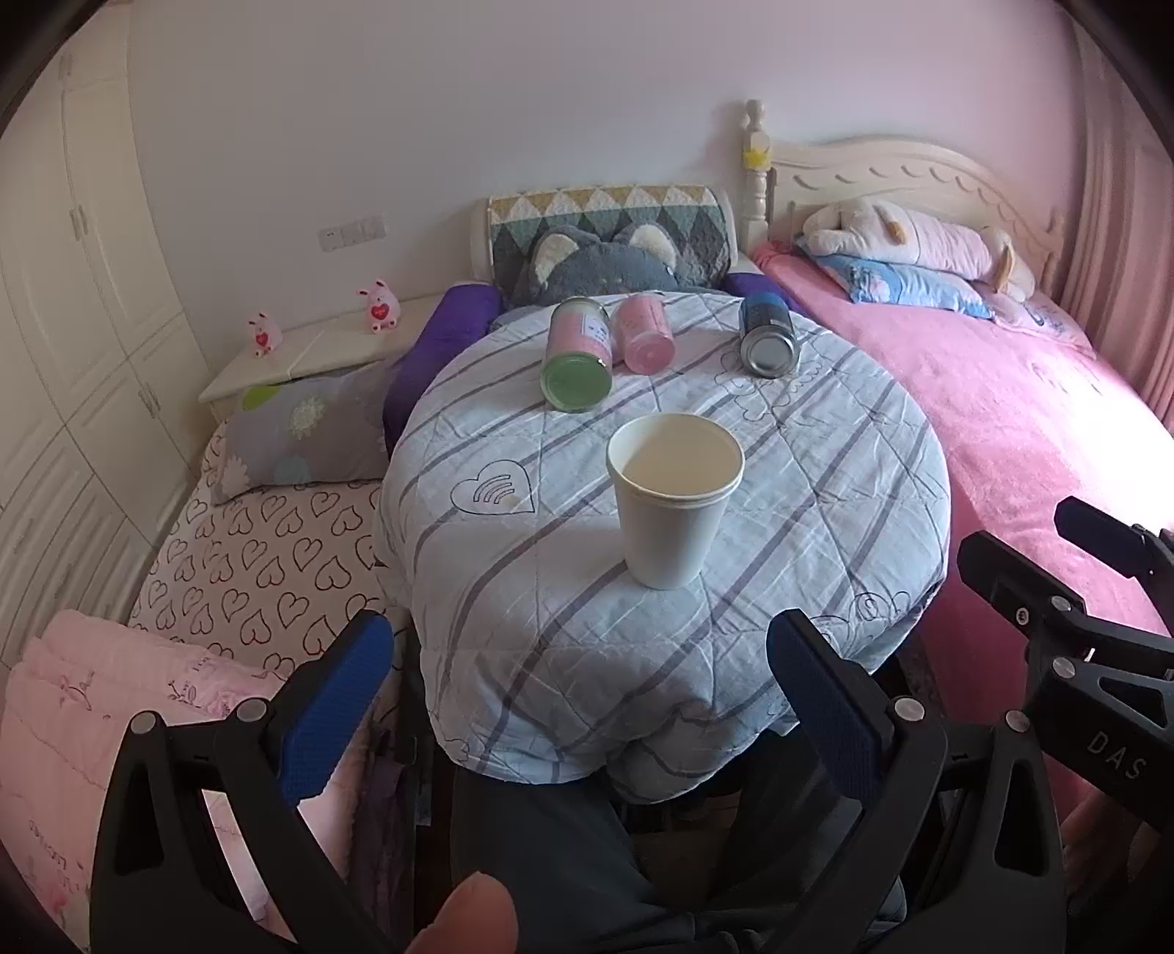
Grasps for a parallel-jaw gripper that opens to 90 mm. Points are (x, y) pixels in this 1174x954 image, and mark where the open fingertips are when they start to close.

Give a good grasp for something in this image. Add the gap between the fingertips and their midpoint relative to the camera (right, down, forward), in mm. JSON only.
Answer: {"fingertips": [[596, 489], [748, 503]], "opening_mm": 90, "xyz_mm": [55, 7, 258]}

